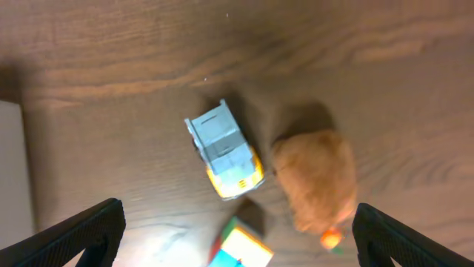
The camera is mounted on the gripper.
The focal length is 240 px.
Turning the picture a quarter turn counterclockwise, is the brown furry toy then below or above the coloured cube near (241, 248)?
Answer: above
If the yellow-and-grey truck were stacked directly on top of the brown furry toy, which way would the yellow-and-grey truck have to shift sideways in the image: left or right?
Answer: right
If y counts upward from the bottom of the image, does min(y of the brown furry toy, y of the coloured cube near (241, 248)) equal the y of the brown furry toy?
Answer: no
